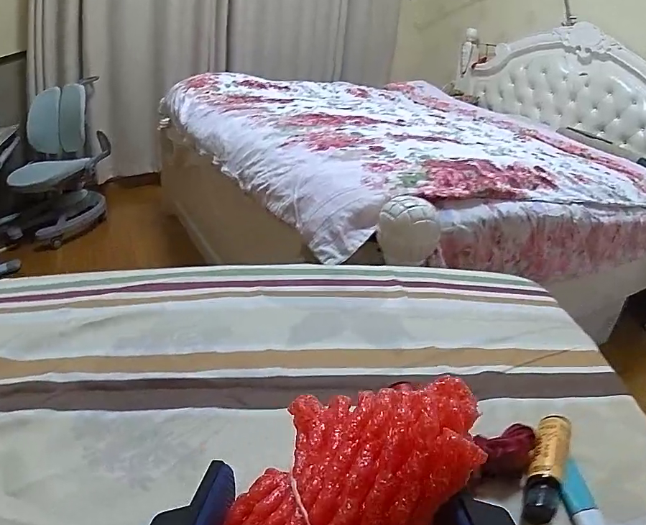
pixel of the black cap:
(540, 503)
